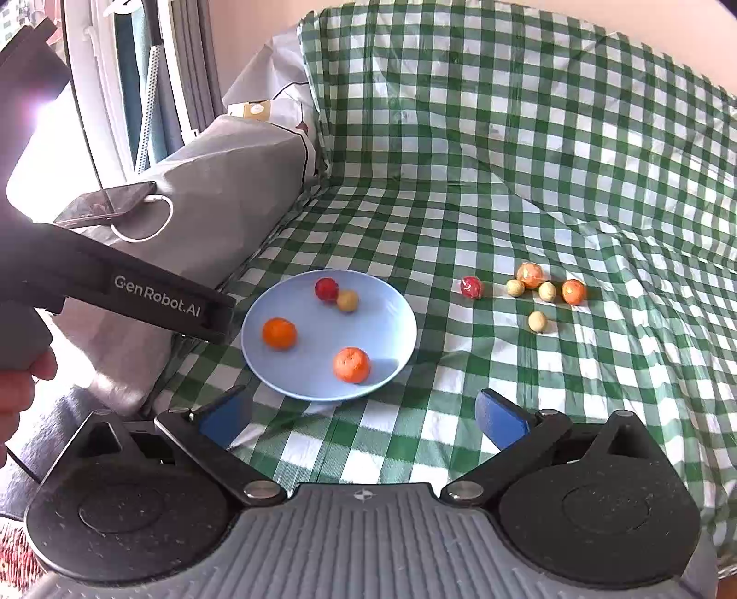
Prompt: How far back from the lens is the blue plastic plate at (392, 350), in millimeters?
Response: ~368 millimeters

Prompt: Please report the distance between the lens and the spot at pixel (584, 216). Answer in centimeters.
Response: ~55.8 centimeters

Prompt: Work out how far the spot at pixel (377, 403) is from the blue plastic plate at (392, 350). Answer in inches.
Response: ~2.4 inches

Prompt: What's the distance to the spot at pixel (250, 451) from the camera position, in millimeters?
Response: ~293 millimeters

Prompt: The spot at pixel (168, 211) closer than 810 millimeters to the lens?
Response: yes

